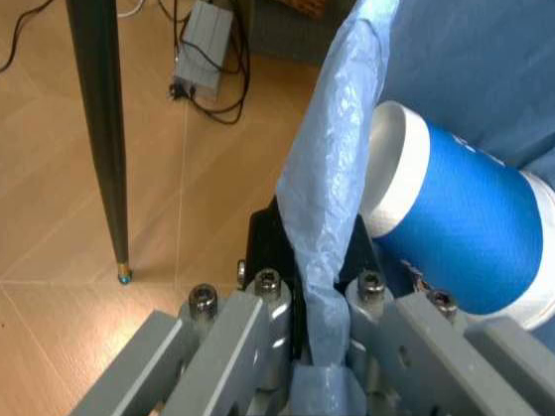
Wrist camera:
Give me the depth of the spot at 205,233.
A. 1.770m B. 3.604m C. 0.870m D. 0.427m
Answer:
C. 0.870m
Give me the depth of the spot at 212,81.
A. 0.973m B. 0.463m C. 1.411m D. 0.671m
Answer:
A. 0.973m
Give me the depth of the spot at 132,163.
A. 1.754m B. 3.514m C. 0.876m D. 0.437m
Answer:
C. 0.876m
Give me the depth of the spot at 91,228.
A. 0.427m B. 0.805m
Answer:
B. 0.805m
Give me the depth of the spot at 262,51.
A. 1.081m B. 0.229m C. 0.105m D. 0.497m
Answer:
A. 1.081m
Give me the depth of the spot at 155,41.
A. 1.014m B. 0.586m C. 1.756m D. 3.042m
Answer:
A. 1.014m
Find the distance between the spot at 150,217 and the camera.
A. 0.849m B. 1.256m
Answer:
A. 0.849m
